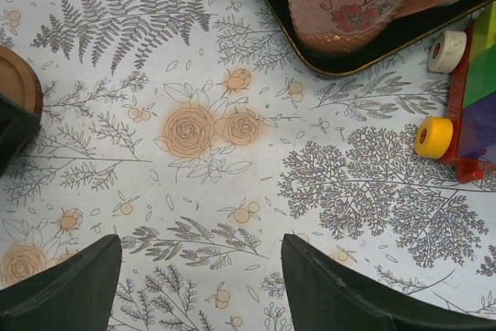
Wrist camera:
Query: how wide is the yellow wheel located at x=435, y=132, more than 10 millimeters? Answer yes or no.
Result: yes
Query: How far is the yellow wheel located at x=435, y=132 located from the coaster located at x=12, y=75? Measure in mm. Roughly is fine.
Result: 322
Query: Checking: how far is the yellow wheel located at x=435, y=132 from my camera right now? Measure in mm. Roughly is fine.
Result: 234
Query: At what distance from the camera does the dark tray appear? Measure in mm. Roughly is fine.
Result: 246
